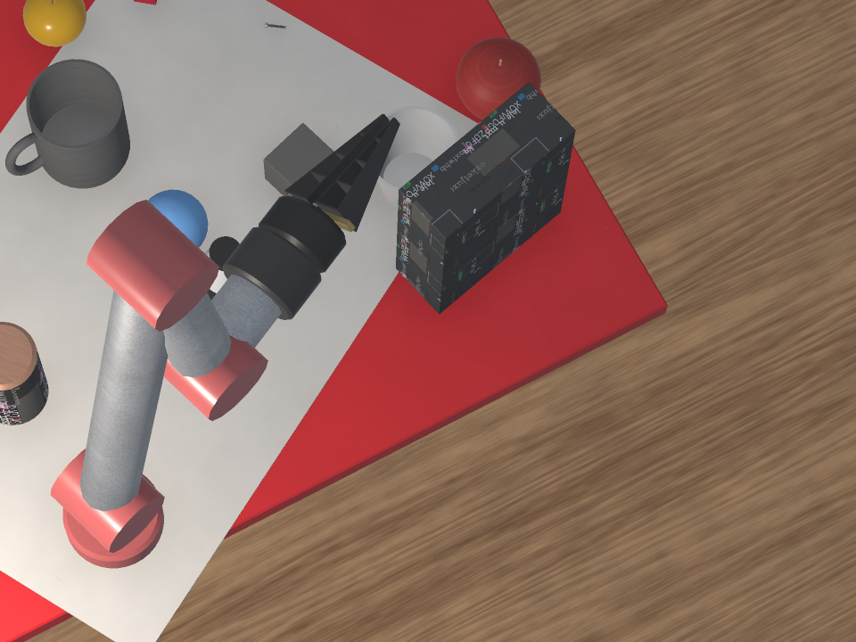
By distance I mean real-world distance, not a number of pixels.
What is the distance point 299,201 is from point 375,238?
401 mm

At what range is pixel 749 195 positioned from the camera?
392.2 centimetres

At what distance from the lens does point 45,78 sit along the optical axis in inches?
117.31

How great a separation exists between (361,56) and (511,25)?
35.86 inches

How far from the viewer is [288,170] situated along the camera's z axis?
3.003 metres

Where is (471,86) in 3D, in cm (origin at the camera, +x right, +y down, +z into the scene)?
(4.2, -22.6, 302.6)

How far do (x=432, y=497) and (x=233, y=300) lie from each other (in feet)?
3.964

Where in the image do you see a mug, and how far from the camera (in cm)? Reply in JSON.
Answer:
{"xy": [75, 126], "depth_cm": 306.5}

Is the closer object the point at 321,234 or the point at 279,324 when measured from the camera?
the point at 321,234

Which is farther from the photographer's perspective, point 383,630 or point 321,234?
point 383,630

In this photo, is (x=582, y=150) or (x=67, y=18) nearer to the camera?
(x=67, y=18)

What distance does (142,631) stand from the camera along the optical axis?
2915 mm

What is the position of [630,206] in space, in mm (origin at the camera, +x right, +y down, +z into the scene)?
(253, -143, 3914)

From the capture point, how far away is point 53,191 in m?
3.048

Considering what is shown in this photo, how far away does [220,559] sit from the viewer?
12.343ft

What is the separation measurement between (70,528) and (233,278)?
0.395 m

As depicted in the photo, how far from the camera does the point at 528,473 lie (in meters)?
3.804

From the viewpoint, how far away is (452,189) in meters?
2.824
